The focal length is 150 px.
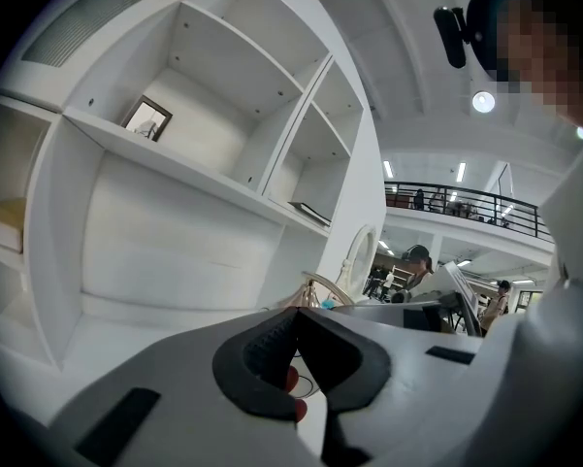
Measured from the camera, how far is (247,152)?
40.7 cm

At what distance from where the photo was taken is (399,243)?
4.332 m

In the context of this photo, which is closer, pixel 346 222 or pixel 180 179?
pixel 180 179

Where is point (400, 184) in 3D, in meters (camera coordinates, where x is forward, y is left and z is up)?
(3.878, -3.438, 1.559)

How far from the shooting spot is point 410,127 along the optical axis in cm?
327.2

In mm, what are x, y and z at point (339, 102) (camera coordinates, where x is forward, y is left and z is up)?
(528, -216, 612)

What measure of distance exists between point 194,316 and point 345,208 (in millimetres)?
1099

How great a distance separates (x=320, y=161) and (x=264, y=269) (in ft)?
1.746

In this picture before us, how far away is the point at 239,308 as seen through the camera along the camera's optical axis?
0.577 metres

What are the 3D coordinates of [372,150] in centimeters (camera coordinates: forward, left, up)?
(125.4, -81.0, 85.2)

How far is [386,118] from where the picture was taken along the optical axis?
356.1 cm

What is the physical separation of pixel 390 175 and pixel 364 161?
15.359 feet

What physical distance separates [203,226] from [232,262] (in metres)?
0.172

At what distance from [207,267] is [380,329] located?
53.2 cm

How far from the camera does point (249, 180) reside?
1.089 feet

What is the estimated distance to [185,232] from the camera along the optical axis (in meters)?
0.403

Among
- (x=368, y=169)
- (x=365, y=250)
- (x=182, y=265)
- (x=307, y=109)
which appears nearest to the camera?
(x=307, y=109)

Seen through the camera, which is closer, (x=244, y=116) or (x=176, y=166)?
(x=176, y=166)

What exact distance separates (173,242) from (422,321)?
0.548 meters

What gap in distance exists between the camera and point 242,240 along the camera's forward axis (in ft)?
1.768

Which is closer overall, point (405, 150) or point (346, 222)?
point (346, 222)

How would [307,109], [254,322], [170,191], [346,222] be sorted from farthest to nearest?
[346,222]
[170,191]
[307,109]
[254,322]

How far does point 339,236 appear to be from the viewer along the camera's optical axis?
1.048 metres
